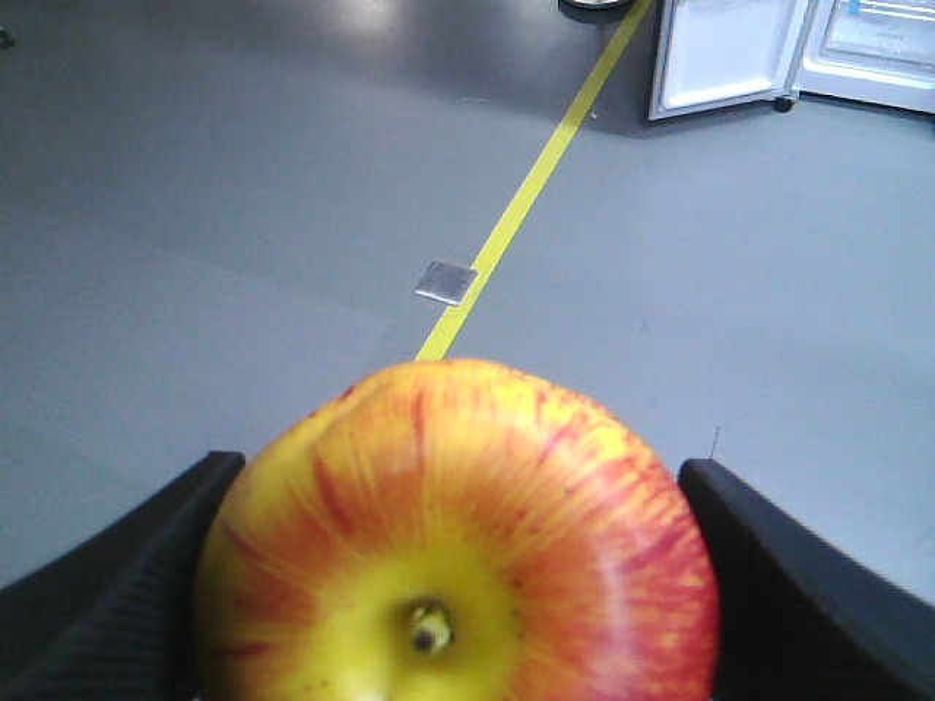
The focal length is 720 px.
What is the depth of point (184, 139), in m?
2.13
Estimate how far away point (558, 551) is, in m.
0.09
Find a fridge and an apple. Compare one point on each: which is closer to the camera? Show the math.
Fridge: pixel (725, 51), depth ≈ 175.3 cm
Apple: pixel (459, 533), depth ≈ 9.3 cm
Depths: 9.3 < 175.3
Closer to the camera: apple
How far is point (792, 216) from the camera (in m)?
1.68
